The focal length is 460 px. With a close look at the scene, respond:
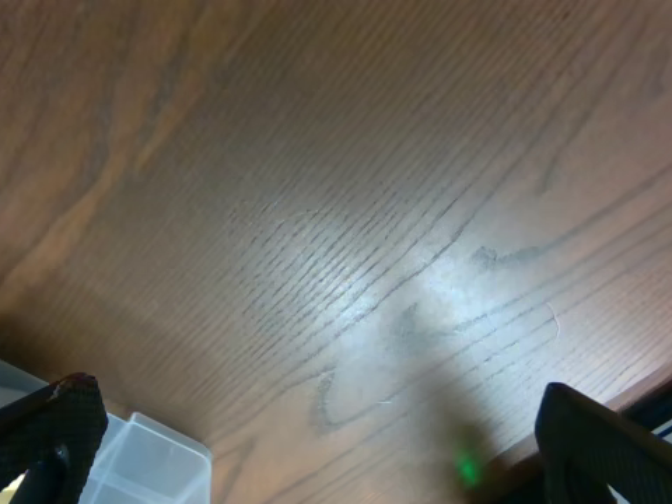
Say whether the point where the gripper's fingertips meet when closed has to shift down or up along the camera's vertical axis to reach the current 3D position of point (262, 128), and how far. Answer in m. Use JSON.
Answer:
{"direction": "up", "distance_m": 0.099}

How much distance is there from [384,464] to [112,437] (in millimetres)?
203

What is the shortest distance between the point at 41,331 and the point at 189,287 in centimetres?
10.0

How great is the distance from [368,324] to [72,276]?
7.25 inches

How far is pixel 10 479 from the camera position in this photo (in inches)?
2.64

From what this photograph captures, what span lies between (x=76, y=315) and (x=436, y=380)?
242 millimetres

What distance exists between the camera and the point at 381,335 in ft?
0.99

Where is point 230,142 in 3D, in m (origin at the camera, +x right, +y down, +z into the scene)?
(-0.056, -0.058, 0.237)

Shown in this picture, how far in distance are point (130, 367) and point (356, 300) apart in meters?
0.15

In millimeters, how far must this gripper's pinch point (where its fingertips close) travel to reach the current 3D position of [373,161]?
178

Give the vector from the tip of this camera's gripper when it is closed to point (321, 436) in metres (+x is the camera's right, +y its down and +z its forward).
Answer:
(-0.006, 0.102, 0.242)

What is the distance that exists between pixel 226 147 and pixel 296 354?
0.14 metres

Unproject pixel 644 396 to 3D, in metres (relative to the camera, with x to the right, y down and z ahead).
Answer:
(0.233, 0.110, 0.353)

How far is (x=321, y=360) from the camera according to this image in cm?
30.6

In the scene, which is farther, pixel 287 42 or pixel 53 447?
pixel 287 42

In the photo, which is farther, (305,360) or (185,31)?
(305,360)

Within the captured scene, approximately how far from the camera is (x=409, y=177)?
0.841 feet

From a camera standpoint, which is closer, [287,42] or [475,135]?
[287,42]

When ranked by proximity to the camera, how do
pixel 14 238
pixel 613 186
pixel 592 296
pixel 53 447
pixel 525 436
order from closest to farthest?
pixel 53 447
pixel 14 238
pixel 613 186
pixel 592 296
pixel 525 436

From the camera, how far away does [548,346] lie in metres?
0.32

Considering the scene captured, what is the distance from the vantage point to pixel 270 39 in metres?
0.22

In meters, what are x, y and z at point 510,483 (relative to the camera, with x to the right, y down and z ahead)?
(0.144, 0.192, 0.382)

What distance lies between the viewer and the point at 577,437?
0.08m

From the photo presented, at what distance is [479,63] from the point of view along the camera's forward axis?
23.3 cm

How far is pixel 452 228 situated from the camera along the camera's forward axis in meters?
0.27

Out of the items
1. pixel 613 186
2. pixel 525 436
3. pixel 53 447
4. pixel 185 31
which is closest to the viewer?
pixel 53 447

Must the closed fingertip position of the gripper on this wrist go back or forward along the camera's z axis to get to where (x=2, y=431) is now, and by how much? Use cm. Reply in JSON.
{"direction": "back", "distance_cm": 2.9}
